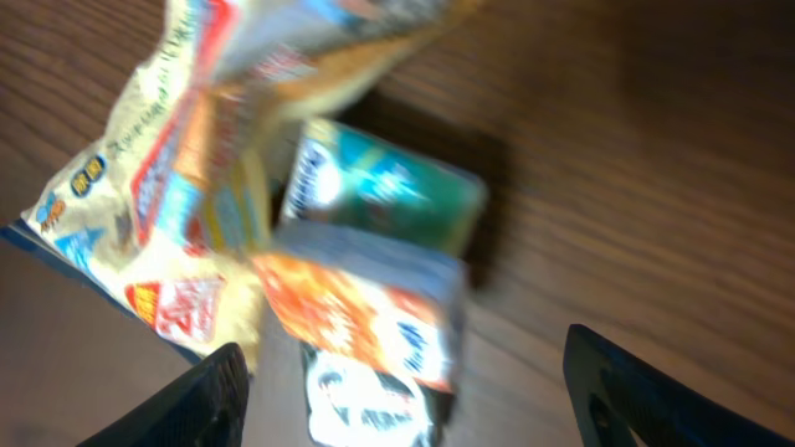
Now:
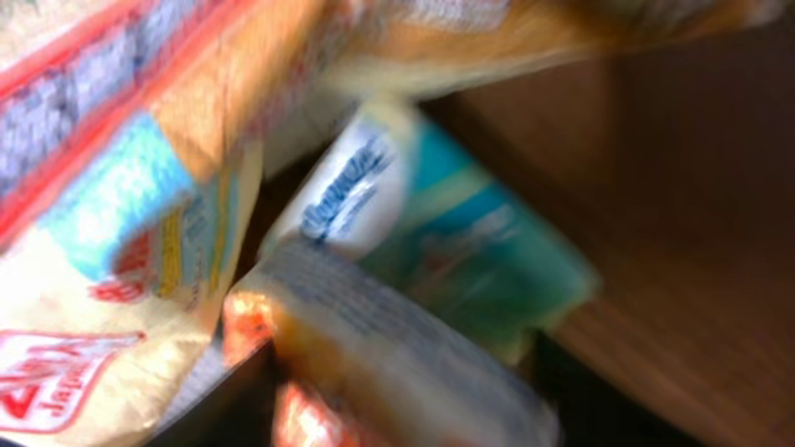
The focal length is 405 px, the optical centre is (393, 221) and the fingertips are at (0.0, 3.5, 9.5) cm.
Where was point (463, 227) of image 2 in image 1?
[381, 182]
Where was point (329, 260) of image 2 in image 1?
[308, 222]
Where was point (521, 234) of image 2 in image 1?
[420, 174]
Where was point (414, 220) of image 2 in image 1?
[350, 186]
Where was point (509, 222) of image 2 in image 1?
[409, 169]
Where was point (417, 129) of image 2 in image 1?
[334, 133]
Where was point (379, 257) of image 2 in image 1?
[339, 214]
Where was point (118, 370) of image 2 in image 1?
[224, 304]
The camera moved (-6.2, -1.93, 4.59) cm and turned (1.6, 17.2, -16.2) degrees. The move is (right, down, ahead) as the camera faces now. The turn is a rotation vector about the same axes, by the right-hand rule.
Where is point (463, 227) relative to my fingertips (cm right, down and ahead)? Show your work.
Same point in image 1: (381, 182)
Lens distortion: small
With the camera's turn undone = (381, 182) rotated by (-1.6, -17.2, 16.2) degrees = (267, 172)
Parallax in x = 267 - 463 = -196 px
Pixels from centre = 267 - 393 = -126 px
Depth = (focal length * move right - pixels from centre * move ahead) / parallax = (405 * (-6.2) - (-126) * 4.59) / (-196) = (-2511 - (-578.34)) / (-196) = -1932.66 / (-196) = 9.9 cm
Right of the camera = (x - centre x) * depth / focal length = (463 - 393) * 9.9 / 405 = 1.7 cm
Down from the camera = (y - centre y) * depth / focal length = (227 - 221) * 9.9 / 405 = 0.1 cm
From the fingertips = (right, down, depth) - fingertips = (1.7, 0.1, 9.9) - (0.0, 3.5, 9.5) = (1.7, -3.4, 0.4) cm
Would the fingertips close on that exact spot? no
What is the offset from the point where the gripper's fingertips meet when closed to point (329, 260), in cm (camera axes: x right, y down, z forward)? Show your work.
Same point in image 1: (308, 222)
Lens distortion: small
With the camera's turn undone = (308, 222) rotated by (-1.6, -17.2, 16.2) degrees = (172, 189)
Parallax in x = 172 - 329 = -157 px
Pixels from centre = 172 - 393 = -221 px
Depth = (focal length * move right - pixels from centre * move ahead) / parallax = (405 * (-6.2) - (-221) * 4.59) / (-157) = (-2511 - (-1014.39)) / (-157) = -1496.61 / (-157) = 9.5 cm
Right of the camera = (x - centre x) * depth / focal length = (329 - 393) * 9.5 / 405 = -1.5 cm
Down from the camera = (y - centre y) * depth / focal length = (260 - 221) * 9.5 / 405 = 0.9 cm
From the fingertips = (right, down, depth) - fingertips = (-1.5, 0.9, 9.5) - (0.0, 3.5, 9.5) = (-1.5, -2.6, 0.0) cm
Would the fingertips close on that exact spot? no
